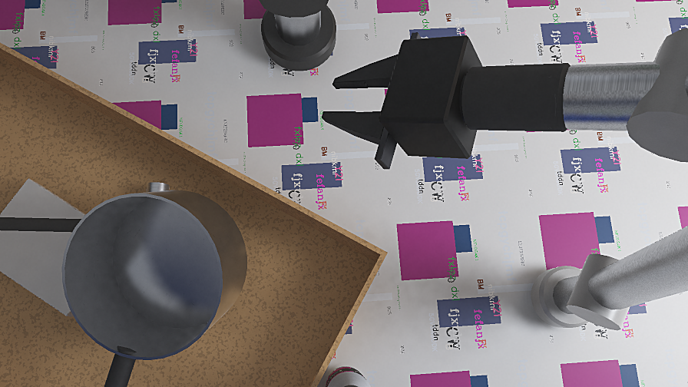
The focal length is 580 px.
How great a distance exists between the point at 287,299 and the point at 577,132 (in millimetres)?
440

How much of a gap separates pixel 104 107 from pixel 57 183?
123 mm

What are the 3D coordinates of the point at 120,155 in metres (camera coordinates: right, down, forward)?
(-0.286, -0.049, 0.742)

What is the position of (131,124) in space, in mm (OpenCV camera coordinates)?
(-259, -85, 709)

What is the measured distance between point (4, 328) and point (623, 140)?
81.3cm

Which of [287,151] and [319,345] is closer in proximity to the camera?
[319,345]

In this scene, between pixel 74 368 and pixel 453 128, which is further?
pixel 74 368

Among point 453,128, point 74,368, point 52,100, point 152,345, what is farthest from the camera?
point 52,100

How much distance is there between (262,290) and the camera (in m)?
0.709

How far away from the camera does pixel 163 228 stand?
0.673 m

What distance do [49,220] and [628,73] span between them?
2.089 feet

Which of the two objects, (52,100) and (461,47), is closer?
(461,47)

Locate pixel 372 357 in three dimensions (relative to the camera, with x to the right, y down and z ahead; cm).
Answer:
(3.4, 19.7, 69.8)

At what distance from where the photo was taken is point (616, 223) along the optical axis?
29.38 inches

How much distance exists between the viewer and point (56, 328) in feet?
2.268

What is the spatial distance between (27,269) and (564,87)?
2.042 feet

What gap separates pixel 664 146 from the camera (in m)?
0.356

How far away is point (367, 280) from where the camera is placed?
0.645 m

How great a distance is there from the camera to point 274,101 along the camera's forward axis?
769 mm

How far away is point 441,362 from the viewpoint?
70.0 cm

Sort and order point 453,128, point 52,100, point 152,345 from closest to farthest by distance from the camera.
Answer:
point 453,128 < point 152,345 < point 52,100

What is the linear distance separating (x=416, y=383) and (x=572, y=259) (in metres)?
0.252

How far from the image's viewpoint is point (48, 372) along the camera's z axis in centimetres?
68.0
